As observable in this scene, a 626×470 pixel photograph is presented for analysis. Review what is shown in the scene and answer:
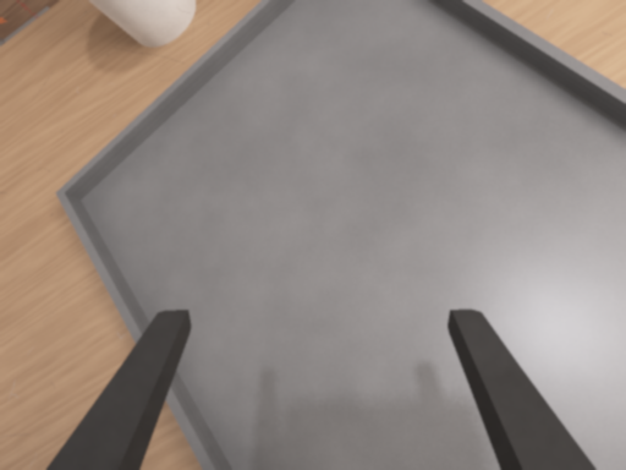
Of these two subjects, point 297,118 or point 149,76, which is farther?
point 149,76

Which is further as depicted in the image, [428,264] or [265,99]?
[265,99]

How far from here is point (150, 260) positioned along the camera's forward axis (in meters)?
0.227

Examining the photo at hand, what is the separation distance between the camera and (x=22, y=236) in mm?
265

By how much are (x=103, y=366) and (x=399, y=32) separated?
0.725ft

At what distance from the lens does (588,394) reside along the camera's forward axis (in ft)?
0.499

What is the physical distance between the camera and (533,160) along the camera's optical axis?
7.12 inches

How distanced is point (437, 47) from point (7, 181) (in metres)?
0.270

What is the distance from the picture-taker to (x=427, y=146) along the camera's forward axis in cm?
19.7

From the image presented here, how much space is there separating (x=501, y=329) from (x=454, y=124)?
90mm

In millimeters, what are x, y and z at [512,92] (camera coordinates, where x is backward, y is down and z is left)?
(-192, -62, -86)

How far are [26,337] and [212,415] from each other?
125 mm

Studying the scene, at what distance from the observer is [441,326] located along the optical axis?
0.173 metres

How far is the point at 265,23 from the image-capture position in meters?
0.247

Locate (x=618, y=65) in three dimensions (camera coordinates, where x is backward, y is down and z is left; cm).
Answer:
(-18.4, -7.0, -12.7)

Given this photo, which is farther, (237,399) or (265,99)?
(265,99)

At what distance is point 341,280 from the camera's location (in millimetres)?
192

